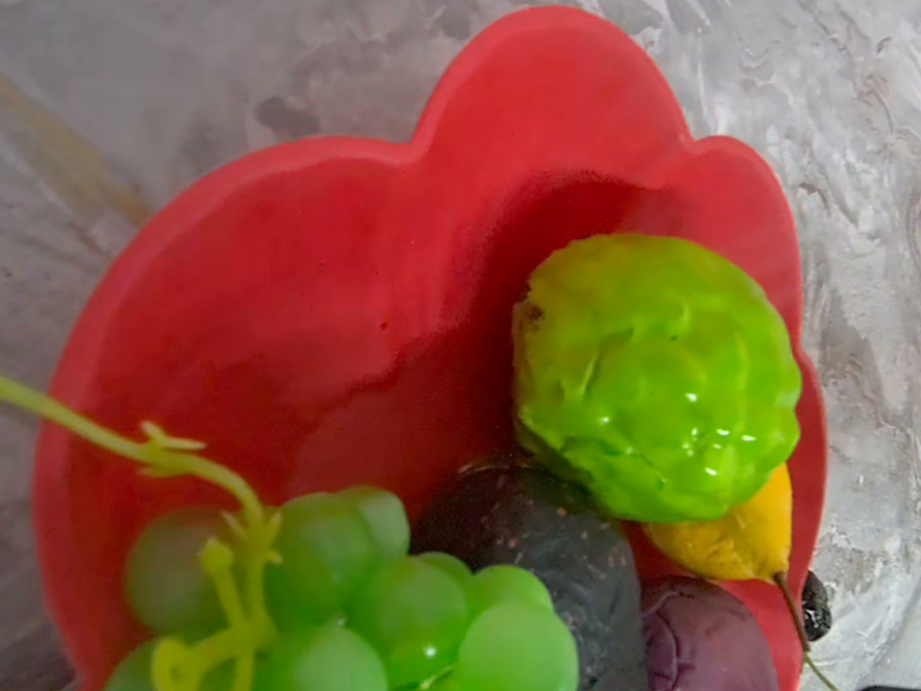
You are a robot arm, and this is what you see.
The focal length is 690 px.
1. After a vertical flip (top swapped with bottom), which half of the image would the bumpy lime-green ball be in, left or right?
Right
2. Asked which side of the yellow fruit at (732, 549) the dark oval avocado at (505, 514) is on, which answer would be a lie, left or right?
Right
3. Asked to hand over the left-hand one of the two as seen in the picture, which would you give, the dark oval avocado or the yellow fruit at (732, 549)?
The dark oval avocado
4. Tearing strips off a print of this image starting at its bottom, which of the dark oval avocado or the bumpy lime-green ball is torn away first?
The dark oval avocado
